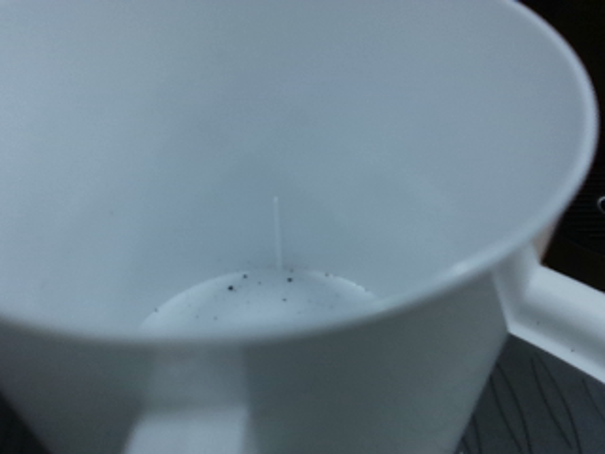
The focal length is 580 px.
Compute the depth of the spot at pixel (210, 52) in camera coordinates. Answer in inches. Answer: 3.8 inches, roughly.
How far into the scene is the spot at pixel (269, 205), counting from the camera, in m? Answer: Close to 0.119 meters.
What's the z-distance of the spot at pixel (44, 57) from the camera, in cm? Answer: Around 8.1 centimeters.
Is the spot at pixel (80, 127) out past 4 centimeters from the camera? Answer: Yes
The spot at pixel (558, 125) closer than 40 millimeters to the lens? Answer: No
